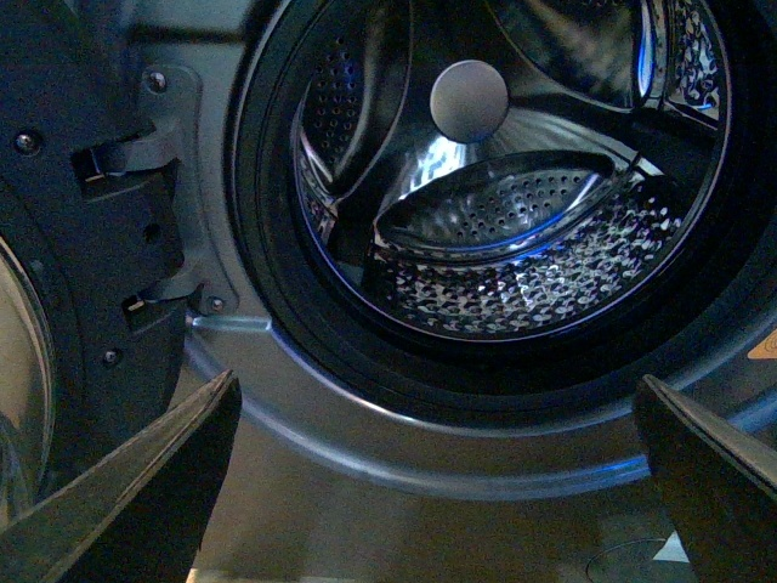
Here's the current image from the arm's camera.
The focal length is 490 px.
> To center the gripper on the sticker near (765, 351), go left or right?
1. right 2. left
1
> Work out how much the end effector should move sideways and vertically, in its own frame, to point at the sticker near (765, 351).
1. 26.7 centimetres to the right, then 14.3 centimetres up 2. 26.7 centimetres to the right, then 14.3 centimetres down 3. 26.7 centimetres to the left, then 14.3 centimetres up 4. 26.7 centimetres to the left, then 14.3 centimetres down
2
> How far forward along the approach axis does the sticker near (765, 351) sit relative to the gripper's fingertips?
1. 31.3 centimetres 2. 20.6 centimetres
2
